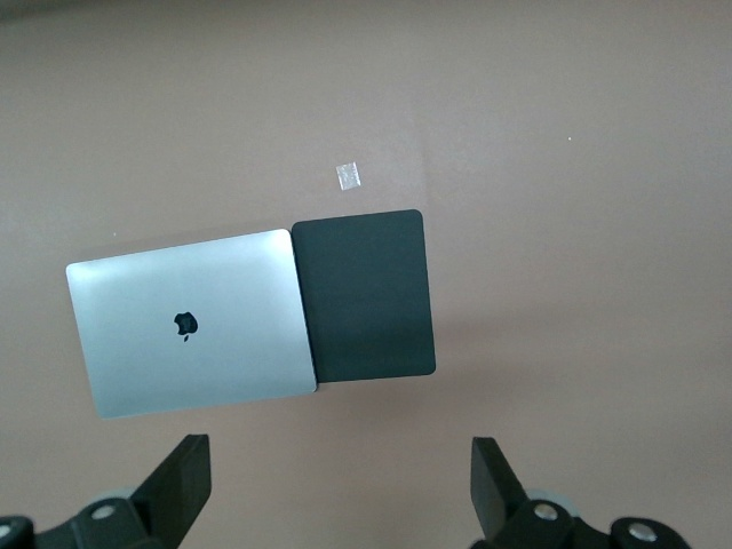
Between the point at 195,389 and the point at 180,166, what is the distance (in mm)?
287

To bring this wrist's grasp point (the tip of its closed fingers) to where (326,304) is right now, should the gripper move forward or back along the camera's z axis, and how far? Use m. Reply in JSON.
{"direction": "forward", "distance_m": 0.394}

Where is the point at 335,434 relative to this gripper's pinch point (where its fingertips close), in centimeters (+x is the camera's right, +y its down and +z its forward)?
(-3.4, 14.2, 42.0)

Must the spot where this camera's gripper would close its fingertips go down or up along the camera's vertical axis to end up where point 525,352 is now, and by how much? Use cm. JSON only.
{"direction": "down", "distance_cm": 2.9}

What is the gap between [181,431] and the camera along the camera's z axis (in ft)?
1.97

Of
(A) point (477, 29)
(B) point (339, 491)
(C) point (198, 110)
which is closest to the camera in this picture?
(A) point (477, 29)

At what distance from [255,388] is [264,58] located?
0.41 metres

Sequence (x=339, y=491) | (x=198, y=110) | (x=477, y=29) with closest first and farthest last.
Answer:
(x=477, y=29) → (x=198, y=110) → (x=339, y=491)

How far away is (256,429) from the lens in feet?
1.95

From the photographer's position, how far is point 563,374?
0.55 metres

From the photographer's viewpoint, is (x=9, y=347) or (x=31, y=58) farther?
(x=9, y=347)

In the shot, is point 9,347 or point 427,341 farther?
point 9,347

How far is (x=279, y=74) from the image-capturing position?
527 mm

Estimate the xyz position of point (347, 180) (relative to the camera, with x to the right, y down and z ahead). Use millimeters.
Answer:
(-27, -120, 538)

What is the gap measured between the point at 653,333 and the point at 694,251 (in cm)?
10.7

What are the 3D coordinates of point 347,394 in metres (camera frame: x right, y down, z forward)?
(-0.029, 0.149, 0.575)

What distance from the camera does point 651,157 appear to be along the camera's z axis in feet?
1.66

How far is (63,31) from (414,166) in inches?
18.17

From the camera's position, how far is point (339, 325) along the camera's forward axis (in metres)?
0.56

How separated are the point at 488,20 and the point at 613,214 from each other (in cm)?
26.7

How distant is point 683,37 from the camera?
487 mm

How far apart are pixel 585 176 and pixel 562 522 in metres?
0.50

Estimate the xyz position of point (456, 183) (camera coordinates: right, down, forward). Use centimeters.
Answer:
(10.4, -11.4, 52.8)

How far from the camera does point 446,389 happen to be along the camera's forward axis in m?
0.56

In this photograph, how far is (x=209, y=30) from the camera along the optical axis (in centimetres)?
52.6

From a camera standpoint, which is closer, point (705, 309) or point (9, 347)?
point (705, 309)

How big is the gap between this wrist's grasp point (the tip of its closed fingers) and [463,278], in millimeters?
404
